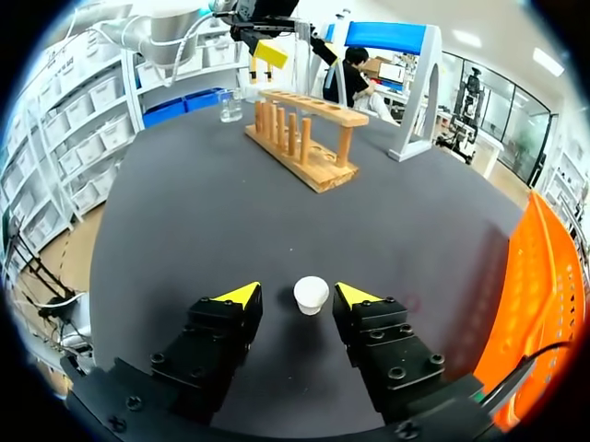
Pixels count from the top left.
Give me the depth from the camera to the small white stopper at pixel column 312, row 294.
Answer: Approx. 4.4 in.
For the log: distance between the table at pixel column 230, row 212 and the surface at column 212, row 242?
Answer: Approx. 1.7 in.
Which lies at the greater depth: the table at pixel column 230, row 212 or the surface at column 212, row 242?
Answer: The table at pixel column 230, row 212.
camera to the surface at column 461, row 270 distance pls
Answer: Approx. 5.6 in.
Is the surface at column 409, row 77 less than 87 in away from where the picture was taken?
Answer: No.
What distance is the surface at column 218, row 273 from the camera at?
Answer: Approx. 5.8 in.
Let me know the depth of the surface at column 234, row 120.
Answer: Approx. 17.2 in.
